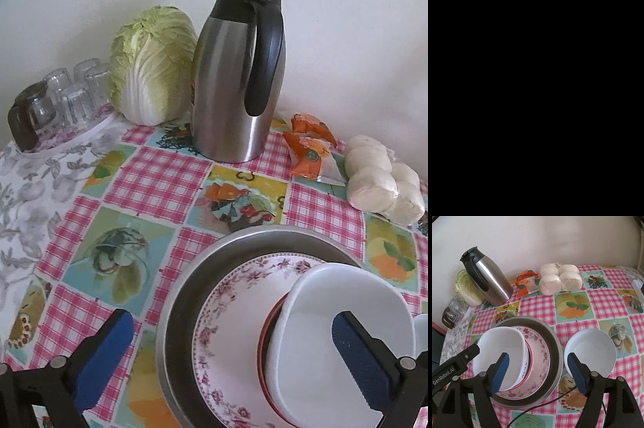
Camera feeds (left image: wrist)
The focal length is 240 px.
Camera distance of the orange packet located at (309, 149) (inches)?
Maybe 13.1 inches.

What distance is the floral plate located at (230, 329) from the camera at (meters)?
It's about 0.197 meters away.

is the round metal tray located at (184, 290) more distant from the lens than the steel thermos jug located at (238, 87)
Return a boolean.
False

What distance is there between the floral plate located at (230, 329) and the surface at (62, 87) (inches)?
roughly 23.1 inches

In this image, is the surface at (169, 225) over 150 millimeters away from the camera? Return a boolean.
True

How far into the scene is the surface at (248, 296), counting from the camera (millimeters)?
Somewhere near 214 millimeters.

